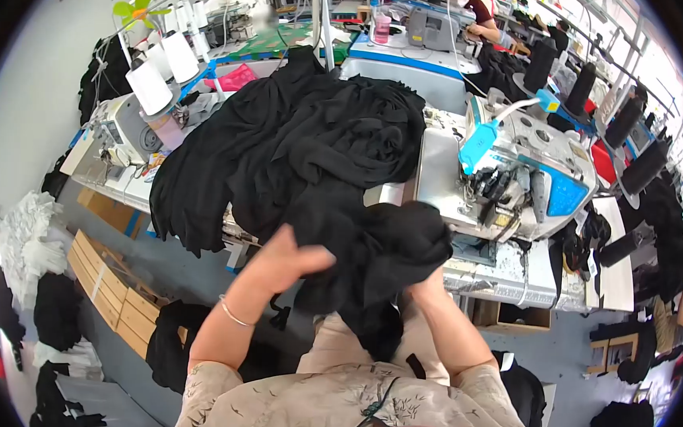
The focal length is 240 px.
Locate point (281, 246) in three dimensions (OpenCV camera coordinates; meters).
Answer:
(-0.069, 0.038, 0.275)

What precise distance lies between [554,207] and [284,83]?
29.74 inches

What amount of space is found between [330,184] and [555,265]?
1.877 ft

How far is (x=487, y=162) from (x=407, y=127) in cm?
28.3

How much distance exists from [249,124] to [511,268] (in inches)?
28.48

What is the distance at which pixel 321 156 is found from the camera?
47.6cm

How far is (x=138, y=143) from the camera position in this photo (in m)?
0.575

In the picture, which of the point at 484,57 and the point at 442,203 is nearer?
the point at 442,203

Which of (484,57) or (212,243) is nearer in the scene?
(212,243)

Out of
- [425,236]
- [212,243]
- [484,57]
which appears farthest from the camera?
[484,57]

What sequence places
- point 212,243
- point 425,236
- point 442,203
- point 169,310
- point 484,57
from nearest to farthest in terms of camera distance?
point 425,236, point 442,203, point 212,243, point 169,310, point 484,57

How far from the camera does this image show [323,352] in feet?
1.695

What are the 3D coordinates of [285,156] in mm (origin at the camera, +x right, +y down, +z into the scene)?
(-122, -125, 515)

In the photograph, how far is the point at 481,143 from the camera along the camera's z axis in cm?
28.6

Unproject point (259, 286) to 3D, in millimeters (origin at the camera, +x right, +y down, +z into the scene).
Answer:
(-98, 87, 272)

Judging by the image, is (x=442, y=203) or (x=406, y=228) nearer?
(x=406, y=228)

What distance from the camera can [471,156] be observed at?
0.948ft

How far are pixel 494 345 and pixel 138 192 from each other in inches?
69.44

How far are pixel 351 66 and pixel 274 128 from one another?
21.80 inches

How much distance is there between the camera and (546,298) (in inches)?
15.37

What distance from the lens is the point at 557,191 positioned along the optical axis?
0.303 m

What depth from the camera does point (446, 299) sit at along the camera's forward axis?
0.934 feet

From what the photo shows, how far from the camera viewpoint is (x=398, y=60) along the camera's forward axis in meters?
0.872
